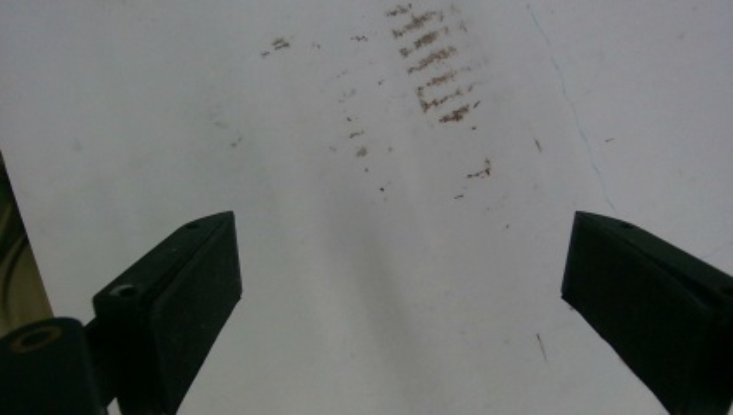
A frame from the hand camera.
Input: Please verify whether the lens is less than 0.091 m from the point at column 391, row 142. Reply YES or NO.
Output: NO
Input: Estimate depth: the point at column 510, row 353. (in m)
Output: 0.197
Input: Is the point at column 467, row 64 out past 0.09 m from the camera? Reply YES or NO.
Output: YES
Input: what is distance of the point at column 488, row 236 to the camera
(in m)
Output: 0.200
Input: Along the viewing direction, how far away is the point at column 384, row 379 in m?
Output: 0.196
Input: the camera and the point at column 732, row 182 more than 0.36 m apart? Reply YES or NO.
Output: NO
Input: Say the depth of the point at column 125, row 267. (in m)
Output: 0.200
